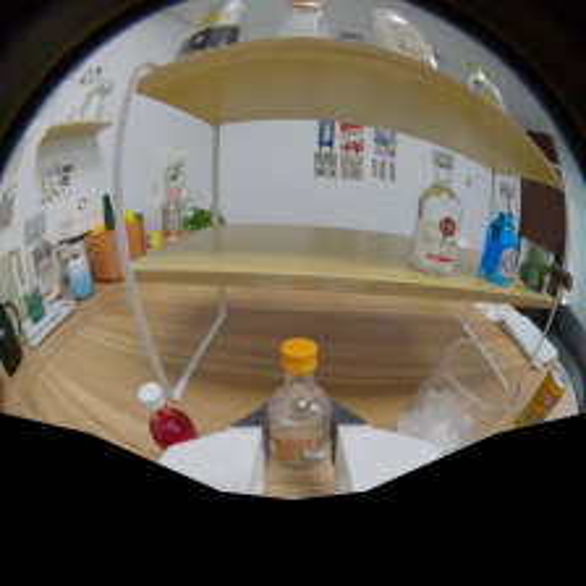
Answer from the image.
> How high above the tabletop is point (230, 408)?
0.0 cm.
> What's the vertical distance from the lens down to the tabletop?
20.9 cm.
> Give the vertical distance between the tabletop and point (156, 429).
6.7 cm.
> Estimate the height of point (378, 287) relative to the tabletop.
15.4 cm.
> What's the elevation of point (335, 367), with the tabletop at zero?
0.0 cm.
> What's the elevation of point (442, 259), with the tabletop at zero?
17.4 cm.
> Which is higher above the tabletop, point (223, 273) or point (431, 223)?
Point (431, 223).
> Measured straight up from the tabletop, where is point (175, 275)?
15.4 cm.
